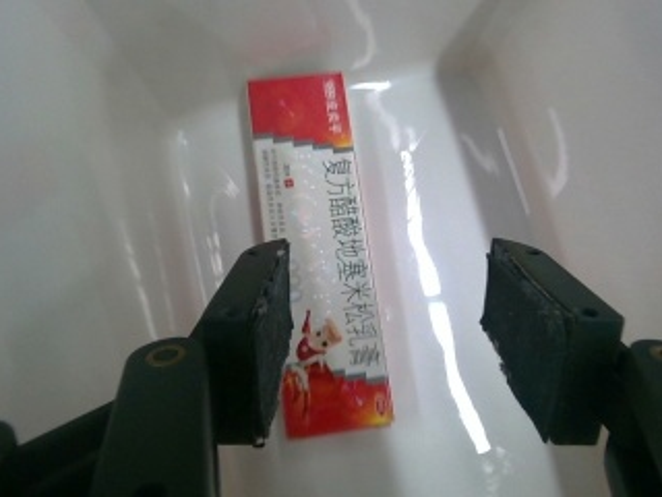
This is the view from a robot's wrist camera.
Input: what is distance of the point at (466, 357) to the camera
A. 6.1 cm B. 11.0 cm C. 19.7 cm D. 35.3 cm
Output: C
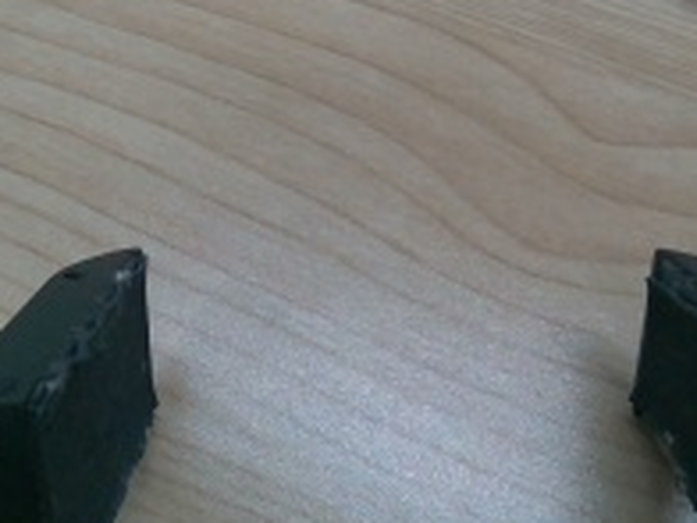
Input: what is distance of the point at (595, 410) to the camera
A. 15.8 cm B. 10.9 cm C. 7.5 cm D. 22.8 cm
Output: B
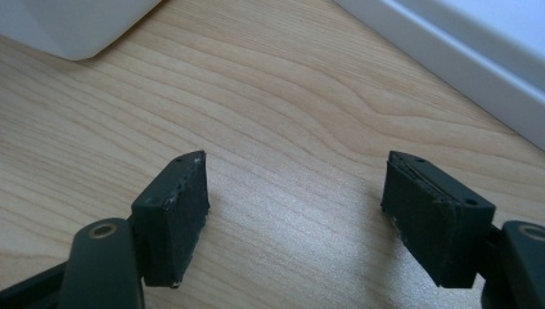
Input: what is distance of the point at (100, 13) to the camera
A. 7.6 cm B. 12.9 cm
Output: B
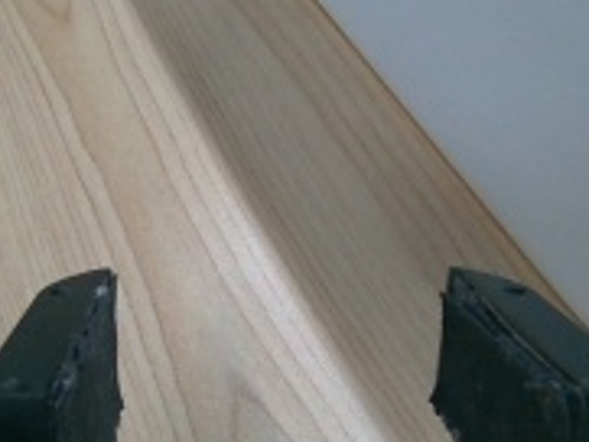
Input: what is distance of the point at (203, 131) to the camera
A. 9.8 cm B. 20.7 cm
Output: B
